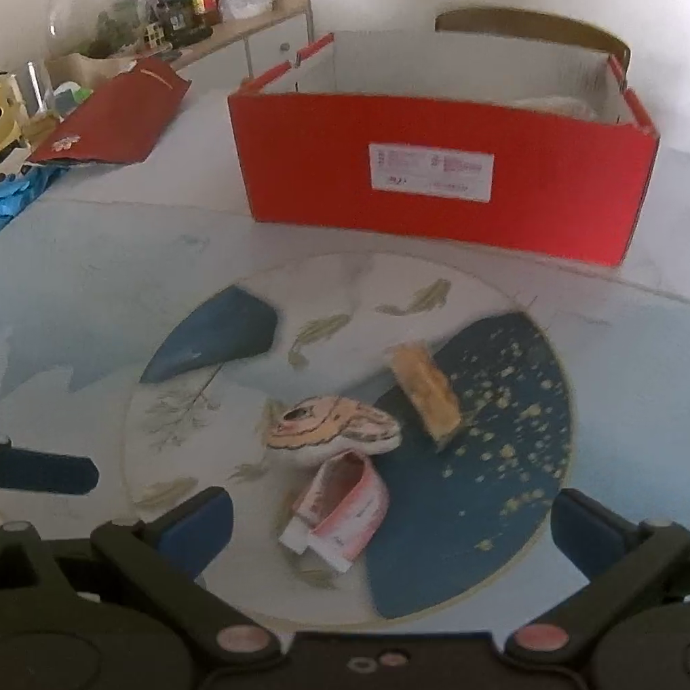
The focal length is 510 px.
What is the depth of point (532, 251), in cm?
32.8
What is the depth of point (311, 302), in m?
0.30
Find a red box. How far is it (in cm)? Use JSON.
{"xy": [346, 136], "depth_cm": 29.1}
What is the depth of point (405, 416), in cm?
24.7
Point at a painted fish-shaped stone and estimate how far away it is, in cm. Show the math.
Location: (323, 427)
Opposite edges: (266, 441), (393, 417)
Span in pixels = √((393 - 266)² + (441 - 417)²) = 129 px
Actual span ≈ 5.4 cm
Depth = focal length · actual span / span in pixels = 510 · 5.4 / 129 = 21.3 cm
